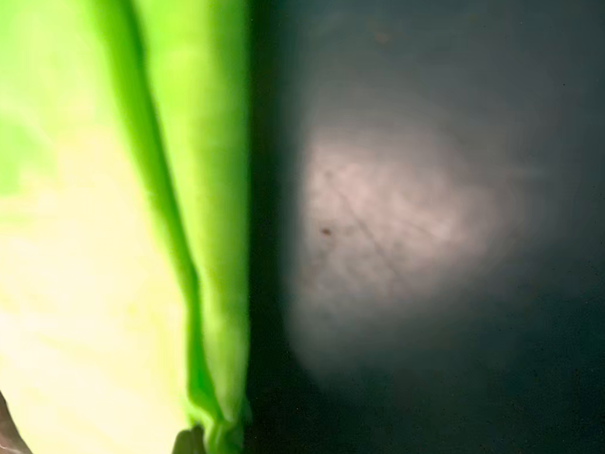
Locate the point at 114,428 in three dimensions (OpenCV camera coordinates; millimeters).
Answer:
(-61, 61, 115)

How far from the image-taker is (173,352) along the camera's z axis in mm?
86

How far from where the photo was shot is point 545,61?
0.046 metres

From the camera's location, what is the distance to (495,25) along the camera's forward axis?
47 millimetres

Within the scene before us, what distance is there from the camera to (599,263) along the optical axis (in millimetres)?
50

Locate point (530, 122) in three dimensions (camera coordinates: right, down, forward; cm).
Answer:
(2.2, -1.0, 4.8)

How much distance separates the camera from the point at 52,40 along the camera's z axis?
54mm

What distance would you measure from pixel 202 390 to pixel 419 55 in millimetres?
69

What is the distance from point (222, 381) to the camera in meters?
0.080

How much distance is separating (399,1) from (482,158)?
19mm

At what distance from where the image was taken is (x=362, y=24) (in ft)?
0.168

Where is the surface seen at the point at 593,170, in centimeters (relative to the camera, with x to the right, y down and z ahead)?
(2.7, -0.5, 4.7)

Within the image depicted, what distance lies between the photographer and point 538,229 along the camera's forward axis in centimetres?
5.1

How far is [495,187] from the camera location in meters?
0.052
